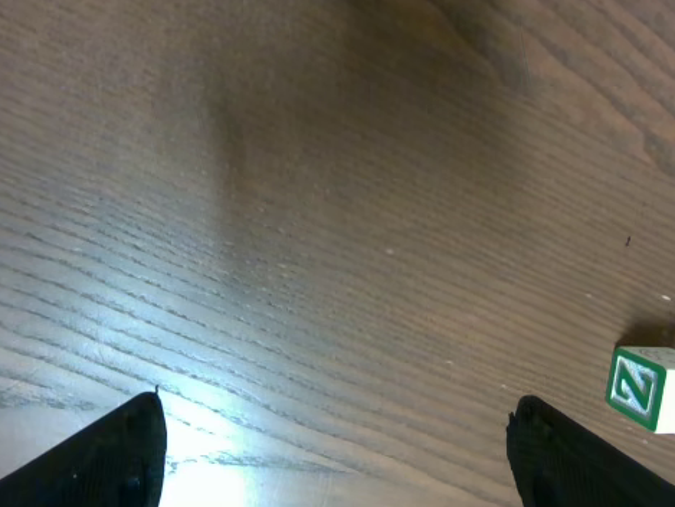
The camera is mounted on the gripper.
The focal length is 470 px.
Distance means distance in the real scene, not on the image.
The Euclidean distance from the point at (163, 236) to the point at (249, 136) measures 2 in.
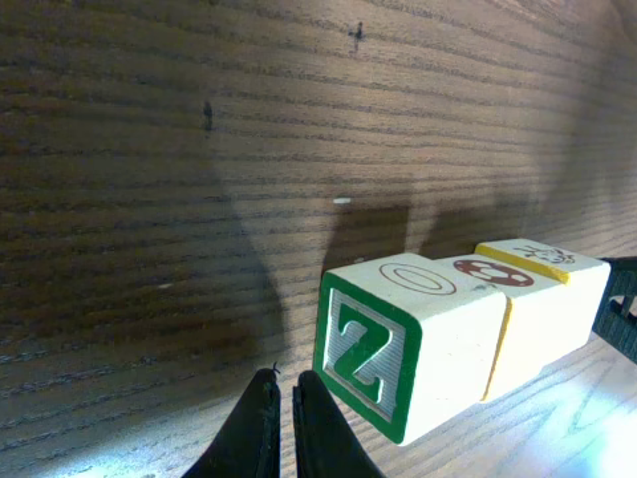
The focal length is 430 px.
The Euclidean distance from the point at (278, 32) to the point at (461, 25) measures 2 in.
